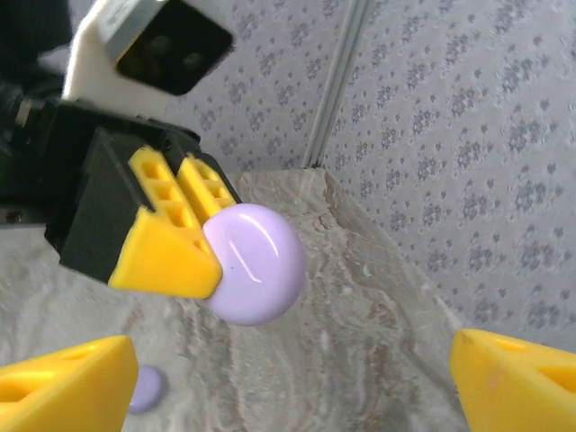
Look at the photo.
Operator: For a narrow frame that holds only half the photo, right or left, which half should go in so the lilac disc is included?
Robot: left
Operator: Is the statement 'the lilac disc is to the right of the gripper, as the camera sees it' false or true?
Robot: false
